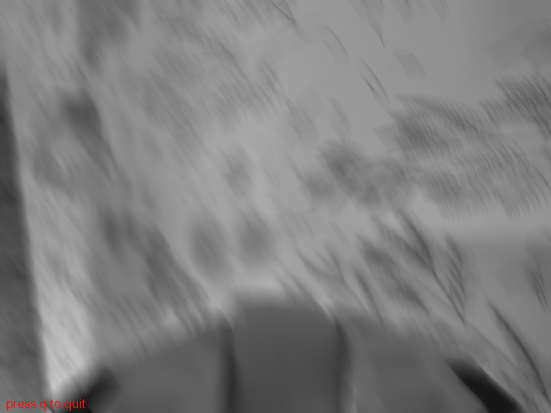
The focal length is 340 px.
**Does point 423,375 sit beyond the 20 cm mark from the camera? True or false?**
false

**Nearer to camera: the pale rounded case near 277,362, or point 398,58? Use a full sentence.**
Of the pale rounded case near 277,362 and point 398,58, the shallower in depth is the pale rounded case near 277,362.

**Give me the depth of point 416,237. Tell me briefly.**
Point 416,237 has a depth from the camera of 11.7 cm.

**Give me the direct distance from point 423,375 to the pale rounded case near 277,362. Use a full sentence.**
Going straight from point 423,375 to the pale rounded case near 277,362 covers 2.9 cm.

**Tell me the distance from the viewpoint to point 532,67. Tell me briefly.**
The z-distance from the camera to point 532,67 is 9.1 cm.

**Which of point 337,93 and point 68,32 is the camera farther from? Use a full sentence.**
Comparing point 68,32 and point 337,93, the more distant object is point 68,32.

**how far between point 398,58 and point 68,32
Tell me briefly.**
Going straight from point 398,58 to point 68,32 covers 34.3 cm.

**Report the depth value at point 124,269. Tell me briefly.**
Measured from the camera, point 124,269 is 28.8 cm away.

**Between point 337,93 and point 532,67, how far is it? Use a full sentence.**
Measured point to point, point 532,67 and point 337,93 are 6.2 cm apart.

